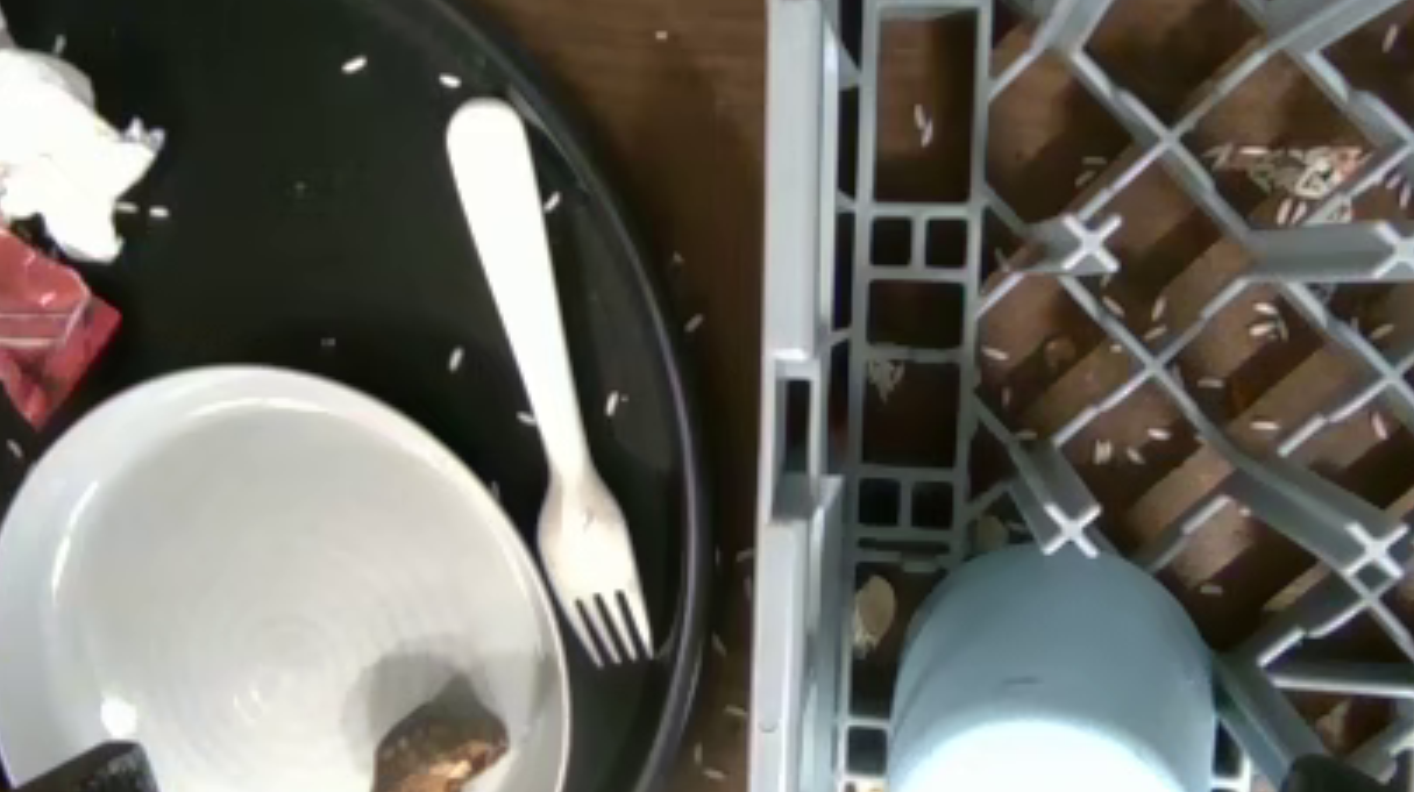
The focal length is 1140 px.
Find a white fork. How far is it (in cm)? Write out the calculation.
Pixel: (487, 148)
Edges: (474, 104), (613, 659)
Size in the image = √((613 − 474)² + (659 − 104)²) = 572 px
Actual size ≈ 15.8 cm
Distance = focal length × actual size ÷ size in the image = 1140 × 15.8 ÷ 572 = 31.5 cm
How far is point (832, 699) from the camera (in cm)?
26.7
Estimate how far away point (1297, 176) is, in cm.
27.9
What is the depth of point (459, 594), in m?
0.329
